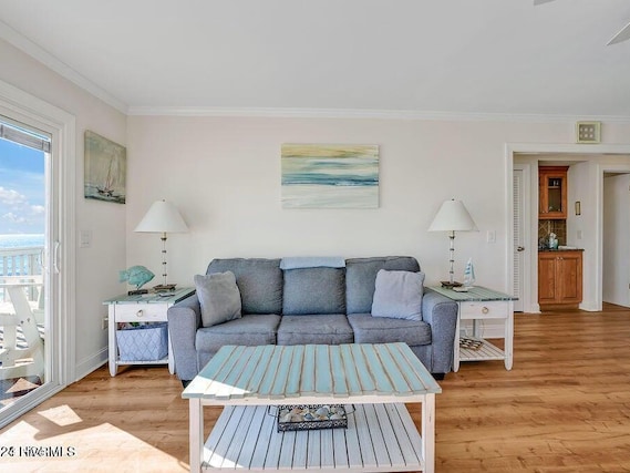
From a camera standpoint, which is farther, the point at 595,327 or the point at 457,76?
the point at 595,327

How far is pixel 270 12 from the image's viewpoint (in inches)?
74.7

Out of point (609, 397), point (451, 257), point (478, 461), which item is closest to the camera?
point (478, 461)

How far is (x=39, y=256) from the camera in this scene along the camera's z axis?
243 cm

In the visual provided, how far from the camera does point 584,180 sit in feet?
15.7

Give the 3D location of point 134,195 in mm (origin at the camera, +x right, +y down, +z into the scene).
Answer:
(-1697, -386, 3362)

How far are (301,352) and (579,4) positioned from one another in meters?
2.36

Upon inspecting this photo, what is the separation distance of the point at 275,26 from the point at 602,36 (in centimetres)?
197

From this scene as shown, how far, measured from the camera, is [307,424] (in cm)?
165

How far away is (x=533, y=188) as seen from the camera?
4.59 metres

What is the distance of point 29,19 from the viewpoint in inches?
79.2

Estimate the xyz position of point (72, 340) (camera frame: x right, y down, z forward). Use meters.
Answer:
(-1.77, 0.76, 2.62)

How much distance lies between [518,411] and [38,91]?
12.1 ft

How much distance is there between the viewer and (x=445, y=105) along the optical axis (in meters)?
3.22

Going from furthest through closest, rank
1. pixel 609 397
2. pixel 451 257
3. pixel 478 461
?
pixel 451 257, pixel 609 397, pixel 478 461

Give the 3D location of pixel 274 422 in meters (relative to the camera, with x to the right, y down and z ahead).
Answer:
(-0.20, 0.91, 1.72)

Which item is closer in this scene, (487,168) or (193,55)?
(193,55)

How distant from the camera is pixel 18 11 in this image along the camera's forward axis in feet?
6.38

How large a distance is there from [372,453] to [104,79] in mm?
3114

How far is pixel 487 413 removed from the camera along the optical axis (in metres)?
2.07

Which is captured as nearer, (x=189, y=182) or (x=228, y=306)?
(x=228, y=306)

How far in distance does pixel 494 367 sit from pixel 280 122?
2.87 m

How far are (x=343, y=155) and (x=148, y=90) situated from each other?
5.77ft
